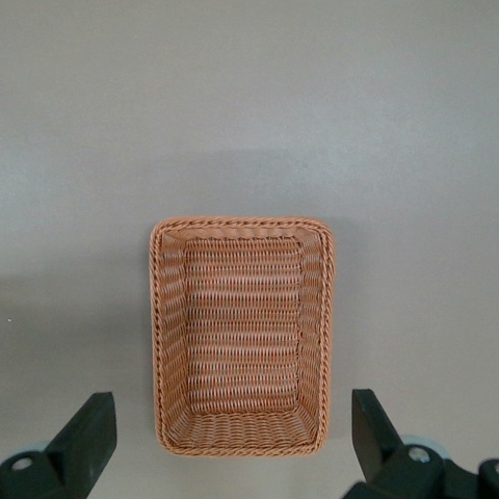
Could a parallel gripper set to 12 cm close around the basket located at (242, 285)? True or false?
false
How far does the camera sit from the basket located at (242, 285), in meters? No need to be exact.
0.59 m
